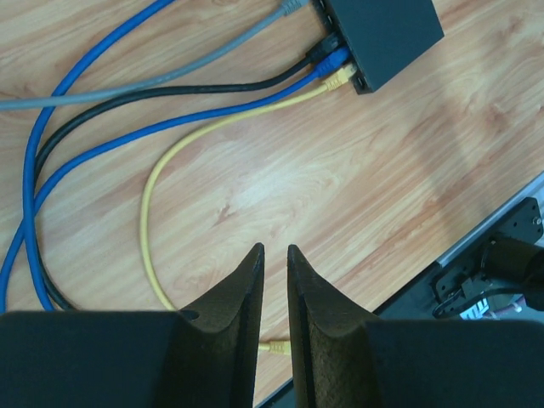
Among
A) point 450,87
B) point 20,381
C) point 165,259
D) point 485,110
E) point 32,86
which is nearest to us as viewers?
point 20,381

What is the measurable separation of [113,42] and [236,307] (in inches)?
9.05

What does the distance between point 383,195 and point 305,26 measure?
189mm

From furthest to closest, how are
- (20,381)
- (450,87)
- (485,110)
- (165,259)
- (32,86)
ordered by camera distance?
(485,110)
(450,87)
(165,259)
(32,86)
(20,381)

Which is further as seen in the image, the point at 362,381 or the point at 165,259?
the point at 165,259

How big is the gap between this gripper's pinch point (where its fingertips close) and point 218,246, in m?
0.168

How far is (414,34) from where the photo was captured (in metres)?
0.310

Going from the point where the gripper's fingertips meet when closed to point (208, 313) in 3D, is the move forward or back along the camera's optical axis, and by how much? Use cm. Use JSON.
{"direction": "back", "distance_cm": 7.5}

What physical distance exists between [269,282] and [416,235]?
190 millimetres

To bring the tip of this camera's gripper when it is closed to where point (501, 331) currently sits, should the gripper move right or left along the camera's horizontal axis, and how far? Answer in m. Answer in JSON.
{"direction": "right", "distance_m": 0.023}

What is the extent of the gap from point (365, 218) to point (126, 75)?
0.265m

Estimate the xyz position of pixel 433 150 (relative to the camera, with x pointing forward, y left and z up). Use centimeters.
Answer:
(38.0, -17.9, 6.5)

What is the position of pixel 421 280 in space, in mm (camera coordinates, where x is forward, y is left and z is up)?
(412, -179, -92)

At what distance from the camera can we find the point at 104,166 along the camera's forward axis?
258mm

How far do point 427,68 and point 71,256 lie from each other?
0.388m

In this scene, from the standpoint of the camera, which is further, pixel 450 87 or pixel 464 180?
pixel 464 180

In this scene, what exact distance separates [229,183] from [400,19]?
0.713 feet

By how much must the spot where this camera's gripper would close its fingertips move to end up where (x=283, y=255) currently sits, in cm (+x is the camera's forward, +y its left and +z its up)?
(18.6, -0.7, -2.9)

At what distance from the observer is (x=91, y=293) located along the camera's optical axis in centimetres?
27.4

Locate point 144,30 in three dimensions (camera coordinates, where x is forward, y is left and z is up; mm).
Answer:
(250, 102, 134)

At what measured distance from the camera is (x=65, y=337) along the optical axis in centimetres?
3.2

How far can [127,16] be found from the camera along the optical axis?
24.4 centimetres

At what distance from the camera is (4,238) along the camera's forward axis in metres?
0.243

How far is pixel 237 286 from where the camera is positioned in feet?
0.307

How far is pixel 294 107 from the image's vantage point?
1.010 ft

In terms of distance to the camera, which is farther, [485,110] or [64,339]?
[485,110]

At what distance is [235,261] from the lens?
0.317 meters
